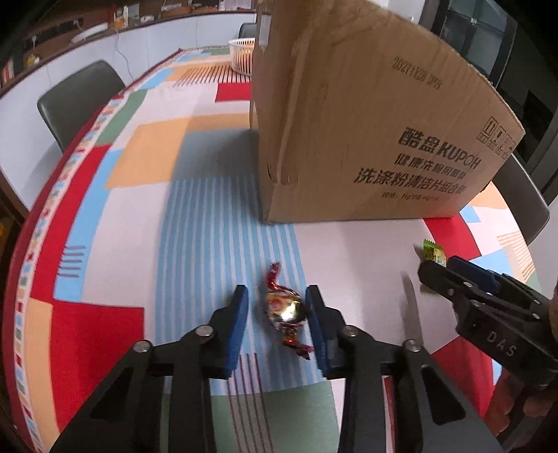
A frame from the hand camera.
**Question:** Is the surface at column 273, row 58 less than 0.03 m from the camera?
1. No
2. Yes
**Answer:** 1.

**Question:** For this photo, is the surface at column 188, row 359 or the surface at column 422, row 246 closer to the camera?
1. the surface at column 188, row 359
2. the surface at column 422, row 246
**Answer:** 1.

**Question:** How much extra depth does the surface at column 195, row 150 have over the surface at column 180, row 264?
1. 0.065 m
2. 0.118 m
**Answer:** 1.

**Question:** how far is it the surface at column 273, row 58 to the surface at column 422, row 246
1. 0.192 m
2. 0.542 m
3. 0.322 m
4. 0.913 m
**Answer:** 1.

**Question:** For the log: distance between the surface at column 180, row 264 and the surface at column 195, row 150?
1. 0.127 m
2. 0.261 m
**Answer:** 1.

